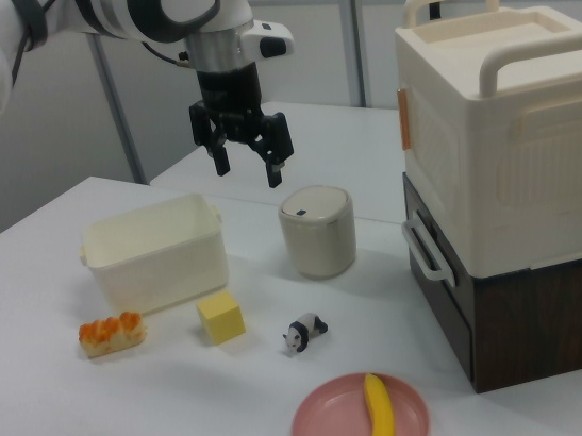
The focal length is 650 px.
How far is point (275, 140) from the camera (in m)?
0.822
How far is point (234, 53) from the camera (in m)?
0.764
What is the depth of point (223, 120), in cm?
84.6
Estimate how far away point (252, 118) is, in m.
0.823
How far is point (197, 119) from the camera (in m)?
0.874
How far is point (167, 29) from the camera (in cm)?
67.2
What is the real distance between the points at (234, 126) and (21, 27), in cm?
26.6
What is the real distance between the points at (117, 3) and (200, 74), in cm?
15.9
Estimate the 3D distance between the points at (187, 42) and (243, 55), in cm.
6.6
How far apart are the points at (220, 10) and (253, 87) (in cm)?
10.7
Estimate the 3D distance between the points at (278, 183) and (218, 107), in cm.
12.9
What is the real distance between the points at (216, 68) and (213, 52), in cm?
1.9
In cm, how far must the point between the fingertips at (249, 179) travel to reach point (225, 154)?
5.2
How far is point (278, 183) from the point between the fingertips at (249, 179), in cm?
5.5
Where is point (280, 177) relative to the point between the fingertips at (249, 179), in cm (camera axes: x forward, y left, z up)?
-3.0, -4.6, -0.1
